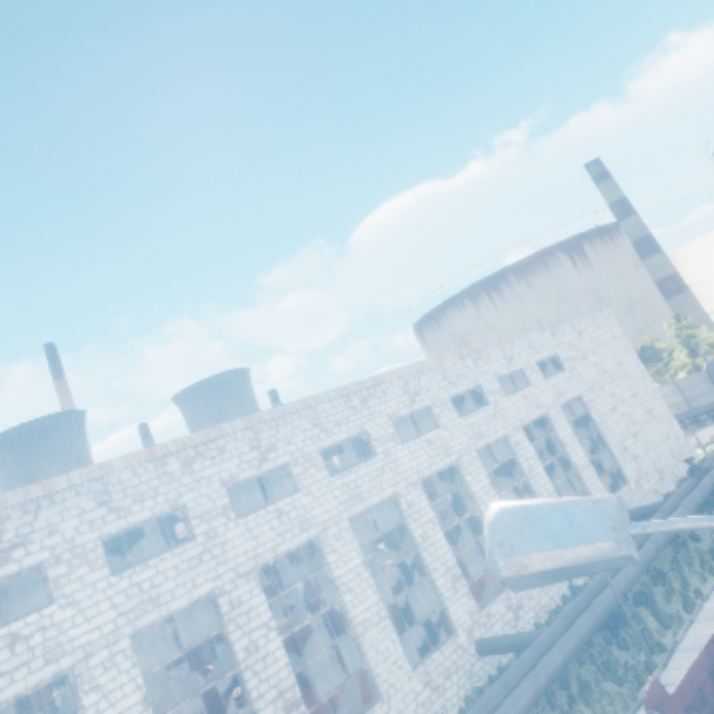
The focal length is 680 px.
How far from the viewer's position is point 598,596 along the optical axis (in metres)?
26.4

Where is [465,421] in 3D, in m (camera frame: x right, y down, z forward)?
(4.67, 2.71, 32.66)

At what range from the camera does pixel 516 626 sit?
29308 millimetres

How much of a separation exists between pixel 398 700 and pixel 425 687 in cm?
138

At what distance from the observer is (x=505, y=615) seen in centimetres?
2913

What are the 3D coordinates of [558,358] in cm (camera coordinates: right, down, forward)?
(1133, -24, 4169)

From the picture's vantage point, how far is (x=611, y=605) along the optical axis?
26.1 m

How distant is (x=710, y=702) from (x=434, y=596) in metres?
14.5

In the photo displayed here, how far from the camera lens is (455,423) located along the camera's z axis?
3203 cm

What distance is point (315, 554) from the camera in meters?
25.2

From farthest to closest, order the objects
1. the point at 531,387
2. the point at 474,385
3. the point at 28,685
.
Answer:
the point at 531,387 > the point at 474,385 > the point at 28,685

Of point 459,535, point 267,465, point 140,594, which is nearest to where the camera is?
point 140,594

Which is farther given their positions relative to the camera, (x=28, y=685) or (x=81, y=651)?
(x=81, y=651)

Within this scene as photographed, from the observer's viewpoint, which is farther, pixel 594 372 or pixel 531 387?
pixel 594 372

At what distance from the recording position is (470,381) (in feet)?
112

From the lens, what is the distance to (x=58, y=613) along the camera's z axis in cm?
1732

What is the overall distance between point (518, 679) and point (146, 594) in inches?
454

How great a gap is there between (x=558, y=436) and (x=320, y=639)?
1676 cm

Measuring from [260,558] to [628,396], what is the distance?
30.8 m

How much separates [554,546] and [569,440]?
35192 millimetres

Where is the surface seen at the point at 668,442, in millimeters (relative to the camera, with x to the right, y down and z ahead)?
(18843, 4846, 46425)

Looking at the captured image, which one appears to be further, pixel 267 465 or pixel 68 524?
pixel 267 465

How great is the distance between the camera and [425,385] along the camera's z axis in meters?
31.7
